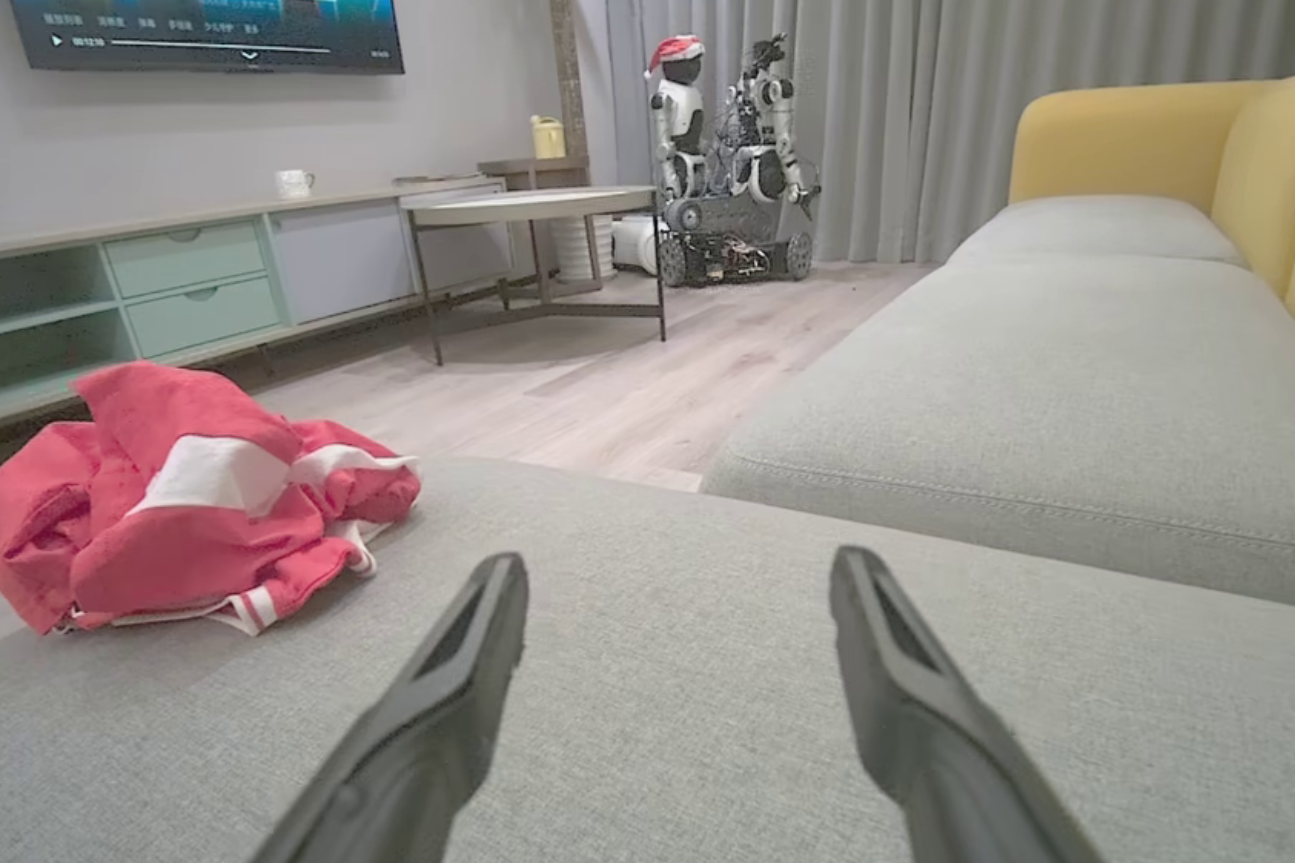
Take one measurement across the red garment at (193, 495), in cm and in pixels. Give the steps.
Real size ≈ 12.9 cm
Edges: (193, 616), (195, 371)
Apparent size = sqrt((195 - 193)^2 + (616 - 371)^2) = 245 px
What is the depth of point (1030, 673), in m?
0.311
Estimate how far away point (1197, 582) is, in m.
0.514
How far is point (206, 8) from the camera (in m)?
2.094
